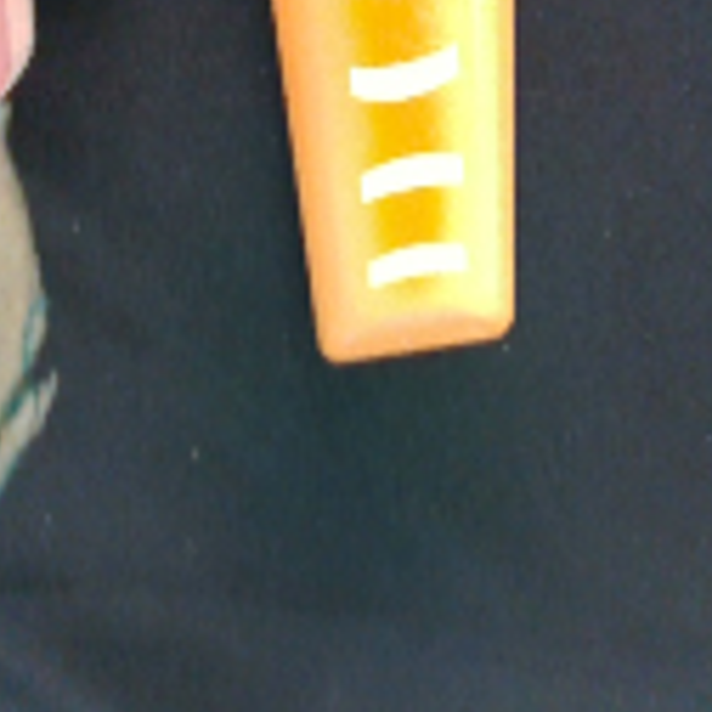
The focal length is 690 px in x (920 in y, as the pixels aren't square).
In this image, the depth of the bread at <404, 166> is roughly 14.8 cm.
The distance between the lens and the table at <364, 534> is 22.4 cm.
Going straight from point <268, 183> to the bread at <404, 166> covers 4.5 cm.
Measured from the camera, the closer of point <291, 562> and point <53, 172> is point <53, 172>.
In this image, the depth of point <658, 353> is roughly 20.0 cm.
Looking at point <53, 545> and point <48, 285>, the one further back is point <53, 545>.
